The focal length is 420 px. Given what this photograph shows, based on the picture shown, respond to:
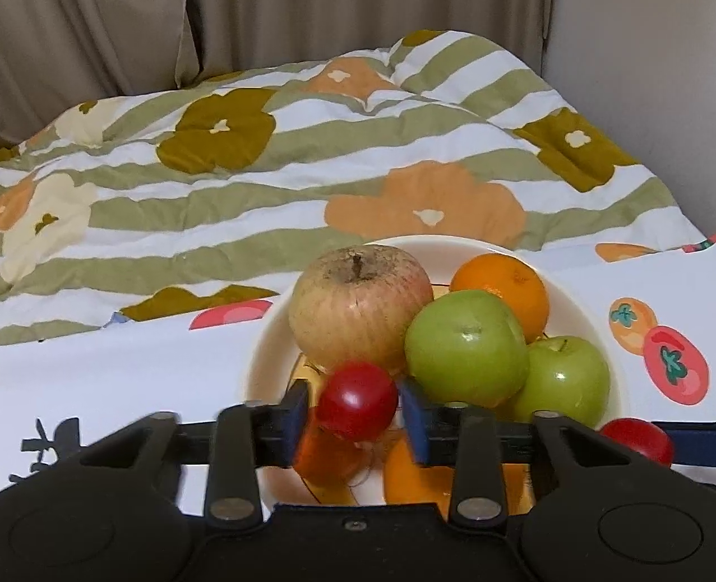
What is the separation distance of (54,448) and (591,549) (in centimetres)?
28.8

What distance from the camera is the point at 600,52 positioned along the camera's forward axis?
84.5 centimetres

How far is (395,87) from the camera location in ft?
2.960

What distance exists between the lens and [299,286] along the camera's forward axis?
0.204 m

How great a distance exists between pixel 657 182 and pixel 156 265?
2.662 ft

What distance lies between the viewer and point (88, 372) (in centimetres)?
24.3

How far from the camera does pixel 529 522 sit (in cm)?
5.5

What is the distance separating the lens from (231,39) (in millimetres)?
952

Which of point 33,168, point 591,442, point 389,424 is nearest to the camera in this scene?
point 591,442

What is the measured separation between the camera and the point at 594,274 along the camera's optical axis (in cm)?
27.8

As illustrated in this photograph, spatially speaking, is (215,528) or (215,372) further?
(215,372)

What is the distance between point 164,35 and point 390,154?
677mm

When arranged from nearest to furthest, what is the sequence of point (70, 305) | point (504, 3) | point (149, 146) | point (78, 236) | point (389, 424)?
point (389, 424), point (70, 305), point (78, 236), point (149, 146), point (504, 3)

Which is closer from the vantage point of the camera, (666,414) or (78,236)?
(666,414)

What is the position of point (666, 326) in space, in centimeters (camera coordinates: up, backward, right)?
(-2.5, -24.1, 22.3)

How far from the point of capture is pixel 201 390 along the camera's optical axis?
9.22 inches

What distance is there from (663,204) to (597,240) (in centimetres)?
15.4

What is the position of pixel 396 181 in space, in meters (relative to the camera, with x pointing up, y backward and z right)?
(0.169, -0.633, 0.059)

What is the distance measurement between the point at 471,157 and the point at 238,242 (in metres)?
0.388

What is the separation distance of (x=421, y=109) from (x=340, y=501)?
68.3 cm

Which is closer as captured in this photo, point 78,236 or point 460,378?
point 460,378

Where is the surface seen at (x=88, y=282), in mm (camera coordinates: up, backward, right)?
(14, -558, -423)

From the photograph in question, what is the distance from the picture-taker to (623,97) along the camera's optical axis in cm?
82.6
